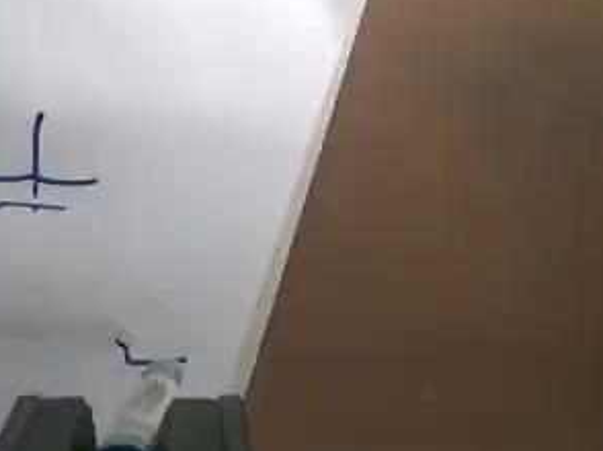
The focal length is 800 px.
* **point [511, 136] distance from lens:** 36 cm
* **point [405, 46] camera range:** 33 cm
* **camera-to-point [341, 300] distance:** 35 cm
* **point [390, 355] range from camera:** 37 cm
